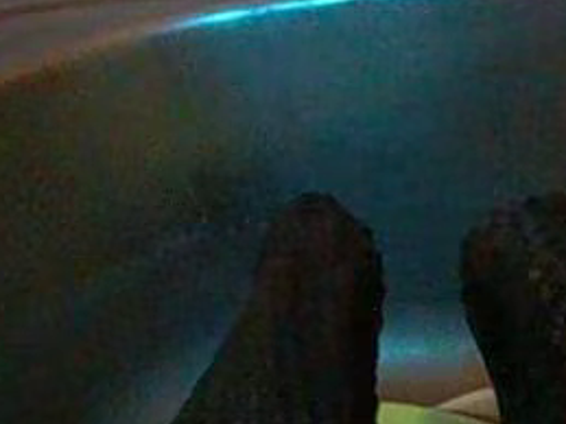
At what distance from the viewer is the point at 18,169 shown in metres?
0.30

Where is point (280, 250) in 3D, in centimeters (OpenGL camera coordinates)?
(0.0, -0.4, -9.3)

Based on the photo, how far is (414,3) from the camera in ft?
0.97

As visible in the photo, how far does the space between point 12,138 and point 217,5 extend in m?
0.08

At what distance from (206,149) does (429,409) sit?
131mm

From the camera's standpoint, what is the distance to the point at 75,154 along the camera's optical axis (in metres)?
0.31

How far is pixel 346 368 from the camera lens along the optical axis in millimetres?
73

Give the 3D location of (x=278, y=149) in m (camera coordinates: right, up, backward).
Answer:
(-0.002, 0.023, -0.327)

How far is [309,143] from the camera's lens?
325 mm

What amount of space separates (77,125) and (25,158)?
2.1cm

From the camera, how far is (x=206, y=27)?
0.31m

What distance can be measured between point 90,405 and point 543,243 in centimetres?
26.1

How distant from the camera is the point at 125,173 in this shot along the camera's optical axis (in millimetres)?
317

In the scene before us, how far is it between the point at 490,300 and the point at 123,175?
0.800ft

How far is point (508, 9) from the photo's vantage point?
0.951 feet

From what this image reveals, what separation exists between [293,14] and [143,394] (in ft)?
0.49

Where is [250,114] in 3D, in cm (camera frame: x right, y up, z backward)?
(-1.2, 3.6, -32.1)

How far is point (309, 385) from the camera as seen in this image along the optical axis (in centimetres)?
7.0
